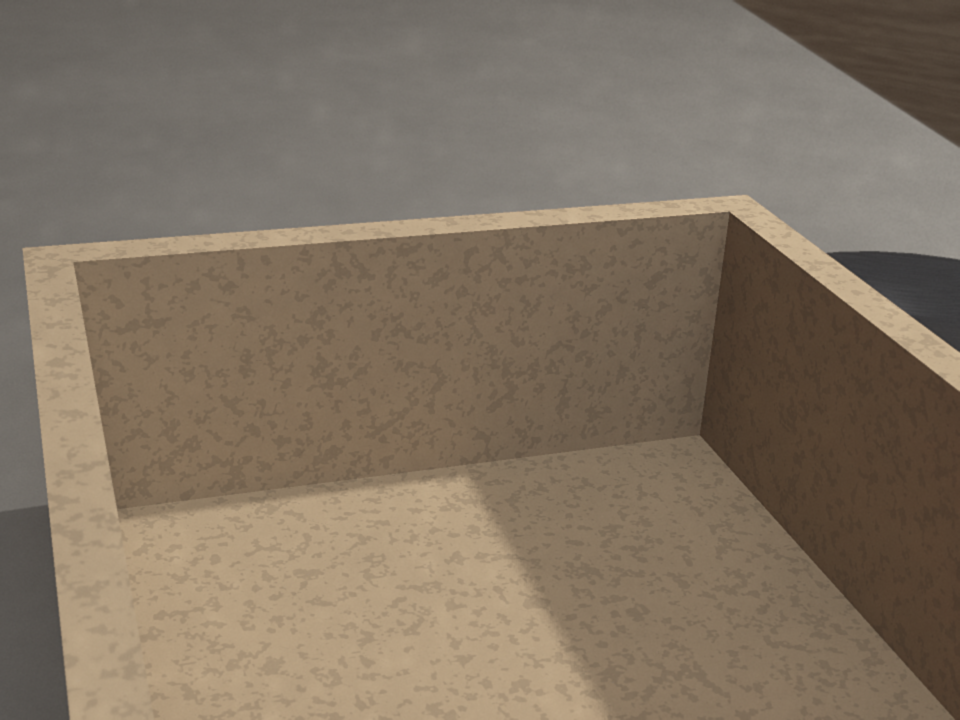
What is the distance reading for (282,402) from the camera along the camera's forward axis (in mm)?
381

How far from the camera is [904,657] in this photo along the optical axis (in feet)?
1.107

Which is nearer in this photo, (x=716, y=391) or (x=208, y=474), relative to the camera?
(x=208, y=474)

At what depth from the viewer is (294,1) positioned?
3.009 ft

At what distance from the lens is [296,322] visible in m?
0.372

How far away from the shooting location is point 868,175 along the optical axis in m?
0.663

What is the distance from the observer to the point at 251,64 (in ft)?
2.563

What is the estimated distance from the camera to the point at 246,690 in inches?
12.52

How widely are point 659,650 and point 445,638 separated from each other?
51mm

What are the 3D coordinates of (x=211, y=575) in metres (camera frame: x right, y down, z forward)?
(-0.067, 0.054, 0.356)

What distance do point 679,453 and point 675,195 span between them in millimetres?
231

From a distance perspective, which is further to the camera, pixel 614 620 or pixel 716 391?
pixel 716 391

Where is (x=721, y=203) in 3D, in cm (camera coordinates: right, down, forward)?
(6.8, -4.4, 40.4)

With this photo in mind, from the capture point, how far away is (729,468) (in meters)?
0.414

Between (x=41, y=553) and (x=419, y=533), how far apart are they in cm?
9.7

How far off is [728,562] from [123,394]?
0.533 feet

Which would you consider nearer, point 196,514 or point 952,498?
point 952,498

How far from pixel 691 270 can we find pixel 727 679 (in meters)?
0.124

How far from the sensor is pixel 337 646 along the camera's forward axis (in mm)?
333

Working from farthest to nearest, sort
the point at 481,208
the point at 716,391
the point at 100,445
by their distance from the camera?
1. the point at 481,208
2. the point at 716,391
3. the point at 100,445

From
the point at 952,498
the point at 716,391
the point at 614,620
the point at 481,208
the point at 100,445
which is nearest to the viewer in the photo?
the point at 100,445

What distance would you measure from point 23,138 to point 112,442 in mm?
328

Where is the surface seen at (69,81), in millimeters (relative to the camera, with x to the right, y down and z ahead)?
(-212, -144, 737)
